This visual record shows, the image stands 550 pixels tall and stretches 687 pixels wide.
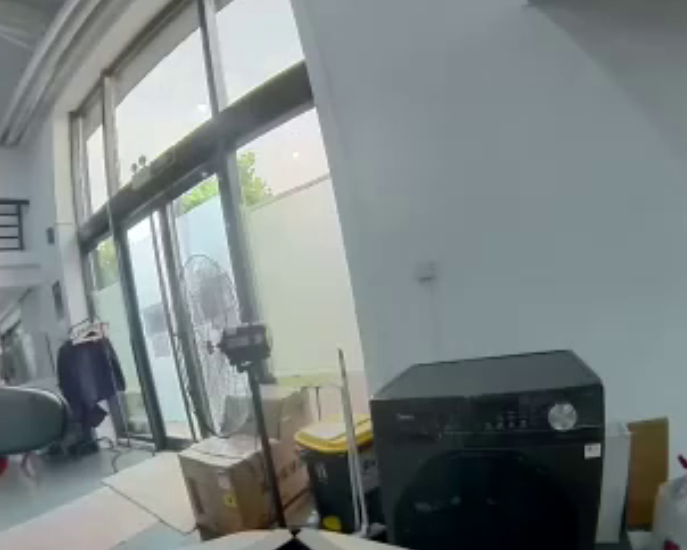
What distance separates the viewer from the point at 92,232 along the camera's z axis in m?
3.50

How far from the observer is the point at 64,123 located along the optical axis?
3.75 meters

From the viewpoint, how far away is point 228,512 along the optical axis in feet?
4.48

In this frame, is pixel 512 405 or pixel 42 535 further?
pixel 42 535

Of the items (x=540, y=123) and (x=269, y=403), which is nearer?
(x=540, y=123)

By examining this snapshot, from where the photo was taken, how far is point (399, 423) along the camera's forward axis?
2.784ft

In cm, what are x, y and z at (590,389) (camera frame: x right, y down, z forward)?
(55.4, 22.2, 66.1)

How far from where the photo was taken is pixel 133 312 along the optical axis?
3126 millimetres

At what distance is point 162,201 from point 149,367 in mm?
1648

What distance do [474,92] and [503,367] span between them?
3.934ft

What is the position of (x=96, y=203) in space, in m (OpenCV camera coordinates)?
(-2.837, -0.987, 3.558)

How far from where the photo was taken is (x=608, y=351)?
121.3 centimetres

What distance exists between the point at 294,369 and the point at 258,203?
47.03 inches

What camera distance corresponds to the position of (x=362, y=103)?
174.0 centimetres

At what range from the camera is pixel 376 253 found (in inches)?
66.72

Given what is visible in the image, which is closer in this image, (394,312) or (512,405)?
(512,405)

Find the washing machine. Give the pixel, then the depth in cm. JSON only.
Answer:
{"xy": [494, 444], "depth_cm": 73.1}

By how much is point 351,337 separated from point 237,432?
2.941 feet
